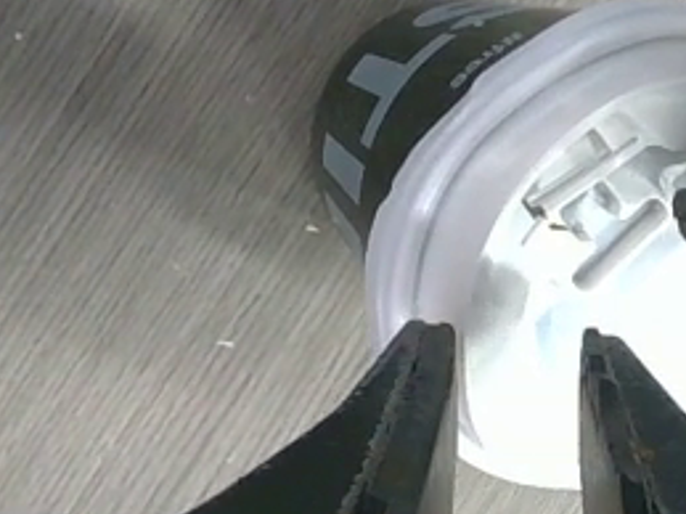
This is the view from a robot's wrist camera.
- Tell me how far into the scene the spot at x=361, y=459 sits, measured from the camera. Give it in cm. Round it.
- Approximately 10 cm
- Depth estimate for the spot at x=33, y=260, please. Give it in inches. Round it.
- Approximately 10 in
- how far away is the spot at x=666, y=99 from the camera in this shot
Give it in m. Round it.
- Approximately 0.15 m
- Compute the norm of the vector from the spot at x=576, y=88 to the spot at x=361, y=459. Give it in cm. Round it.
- Approximately 8 cm
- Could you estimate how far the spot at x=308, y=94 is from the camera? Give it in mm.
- Approximately 249 mm
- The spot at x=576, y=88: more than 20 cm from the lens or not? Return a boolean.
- False
